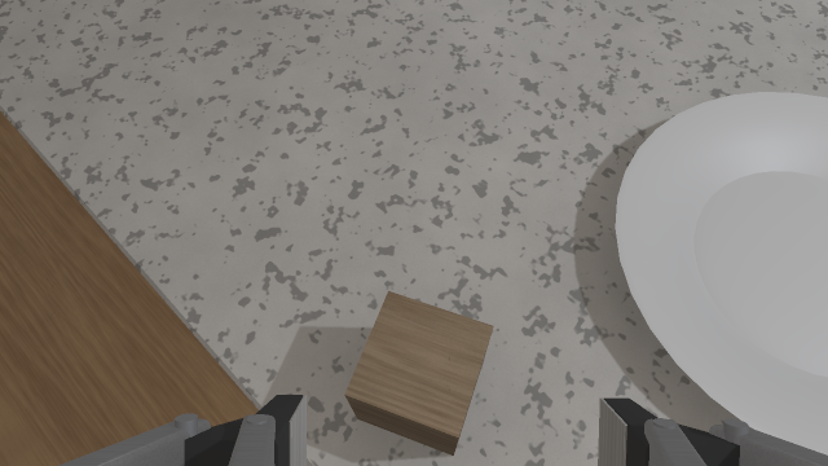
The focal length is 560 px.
Sideways distance, fingertips to the plate at pixel (738, 254)? No need to be exact. Say it as you would aloud.
Answer:
right by fourteen centimetres
pointing at the spot at (713, 34): required horizontal and vertical move
No need to be exact. Say it as you would aloud.
Answer:
right by seventeen centimetres, up by sixteen centimetres
How far above or below the gripper's pointing line is the plate at pixel (738, 254) in the wrist camera image? No need to be exact. Say it as you would aloud.
Answer:
up by three centimetres
Question for the scene: gripper goes 2.7 centimetres ahead in its facing direction — is the block at pixel (419, 372) still beyond it?
Answer:
yes
Would moving the gripper 20 centimetres in its pointing direction leave it still before the plate at pixel (738, 254)?
Answer:
no
Ignoring left-right and up-down, how far ahead of the fingers along the tool axis is the spot at (329, 74)? No need to be exact. Say it as you would aloud.
Answer:
twenty centimetres
Figure out whether the spot at (483, 70) lies left or right of the hand.
Answer:
right
Do we move right or left to line up with the spot at (329, 74)?
Answer:
left
